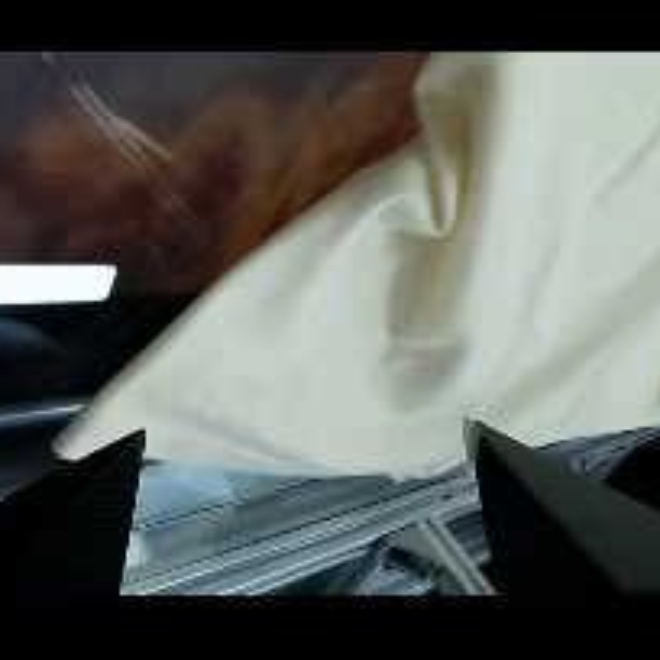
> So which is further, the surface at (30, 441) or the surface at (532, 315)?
surface at (532, 315)
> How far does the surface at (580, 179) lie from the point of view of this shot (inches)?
12.7
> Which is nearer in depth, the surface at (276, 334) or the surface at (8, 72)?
surface at (8, 72)
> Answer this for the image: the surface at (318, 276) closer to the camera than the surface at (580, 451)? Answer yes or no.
yes
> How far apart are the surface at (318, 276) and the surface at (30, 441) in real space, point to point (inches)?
4.3
